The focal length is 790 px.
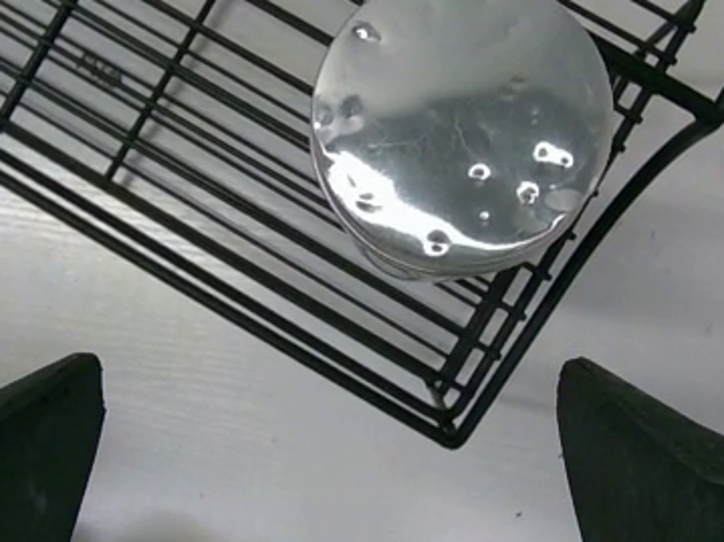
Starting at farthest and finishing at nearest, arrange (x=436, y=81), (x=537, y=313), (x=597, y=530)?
(x=537, y=313) > (x=436, y=81) > (x=597, y=530)

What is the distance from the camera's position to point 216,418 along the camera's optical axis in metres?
0.441

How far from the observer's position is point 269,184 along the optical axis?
43.7 centimetres

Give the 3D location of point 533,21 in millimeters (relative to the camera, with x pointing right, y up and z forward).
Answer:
(32, 47, 147)

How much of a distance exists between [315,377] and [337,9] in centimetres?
20.4

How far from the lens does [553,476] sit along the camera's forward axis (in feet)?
1.419

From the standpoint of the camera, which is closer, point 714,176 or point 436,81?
point 436,81

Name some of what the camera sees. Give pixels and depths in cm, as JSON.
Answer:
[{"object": "rack", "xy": [450, 436], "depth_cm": 27.0}]

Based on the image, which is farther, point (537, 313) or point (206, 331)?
point (206, 331)

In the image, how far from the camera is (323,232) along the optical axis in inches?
17.21

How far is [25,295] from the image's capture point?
1.462ft

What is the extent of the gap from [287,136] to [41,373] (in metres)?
0.318

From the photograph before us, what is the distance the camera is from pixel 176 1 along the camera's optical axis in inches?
17.33

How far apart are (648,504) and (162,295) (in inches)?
14.64

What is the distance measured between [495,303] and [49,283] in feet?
0.816

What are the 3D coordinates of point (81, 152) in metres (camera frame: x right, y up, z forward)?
(-0.158, 0.067, 0.443)

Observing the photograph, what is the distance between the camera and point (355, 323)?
0.436 meters

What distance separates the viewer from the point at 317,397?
438 millimetres
